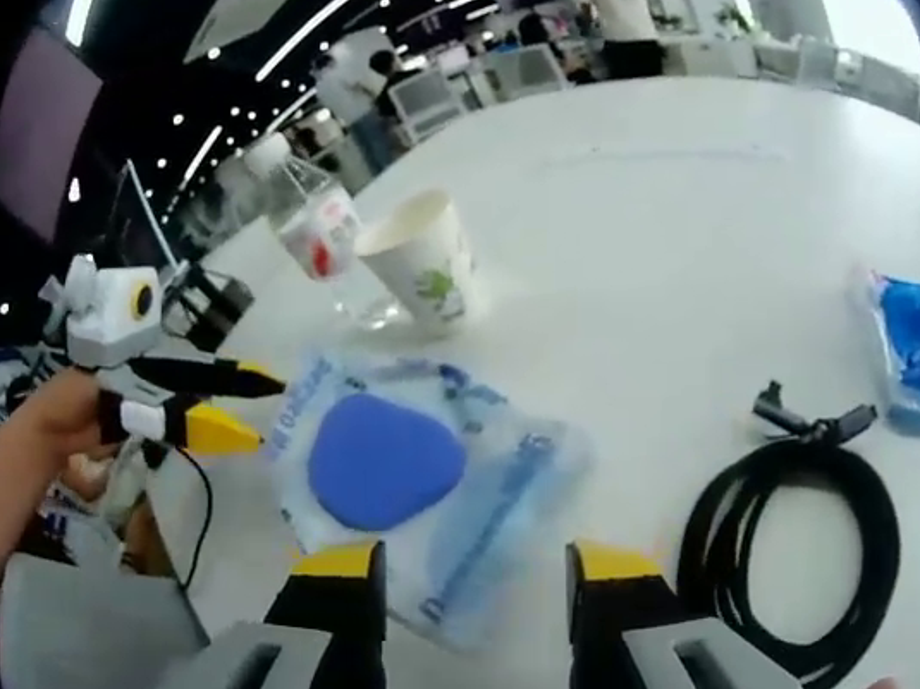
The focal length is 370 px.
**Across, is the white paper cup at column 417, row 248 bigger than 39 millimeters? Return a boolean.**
True

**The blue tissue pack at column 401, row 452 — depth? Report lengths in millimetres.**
About 186 millimeters.

